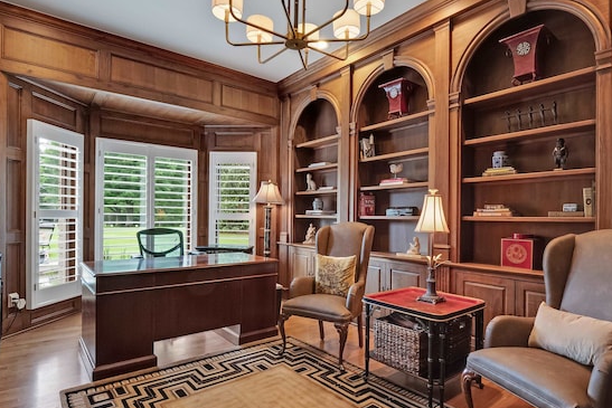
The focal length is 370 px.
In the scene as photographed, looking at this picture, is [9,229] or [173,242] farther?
[173,242]

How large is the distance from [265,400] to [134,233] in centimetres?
352

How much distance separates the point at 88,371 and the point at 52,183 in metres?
2.38

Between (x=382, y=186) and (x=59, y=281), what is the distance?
3.81 m

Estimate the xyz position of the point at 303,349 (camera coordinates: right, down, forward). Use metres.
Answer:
(-0.02, 1.33, 3.33)

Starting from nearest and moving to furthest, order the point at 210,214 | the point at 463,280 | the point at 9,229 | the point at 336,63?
the point at 463,280, the point at 9,229, the point at 336,63, the point at 210,214

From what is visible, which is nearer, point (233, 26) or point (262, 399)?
point (262, 399)

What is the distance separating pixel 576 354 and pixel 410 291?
4.14 feet

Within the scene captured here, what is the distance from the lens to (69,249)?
4417mm

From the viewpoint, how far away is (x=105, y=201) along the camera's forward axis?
16.0 feet

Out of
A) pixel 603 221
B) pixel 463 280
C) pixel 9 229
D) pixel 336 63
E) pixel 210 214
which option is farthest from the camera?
pixel 210 214

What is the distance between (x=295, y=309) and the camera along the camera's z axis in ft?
10.2

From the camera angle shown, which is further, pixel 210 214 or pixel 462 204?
pixel 210 214

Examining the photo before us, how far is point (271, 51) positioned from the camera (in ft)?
14.7

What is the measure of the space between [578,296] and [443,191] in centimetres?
145

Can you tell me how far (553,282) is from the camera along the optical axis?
2209 mm

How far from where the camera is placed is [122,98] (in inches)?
174

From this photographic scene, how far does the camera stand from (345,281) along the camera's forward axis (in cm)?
335

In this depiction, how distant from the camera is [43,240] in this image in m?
4.07

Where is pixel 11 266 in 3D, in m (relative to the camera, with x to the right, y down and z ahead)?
(-2.96, 0.64, 3.77)

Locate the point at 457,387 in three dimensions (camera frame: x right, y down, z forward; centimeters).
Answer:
(110, 133, 262)

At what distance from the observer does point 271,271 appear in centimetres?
366

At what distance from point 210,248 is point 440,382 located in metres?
3.53
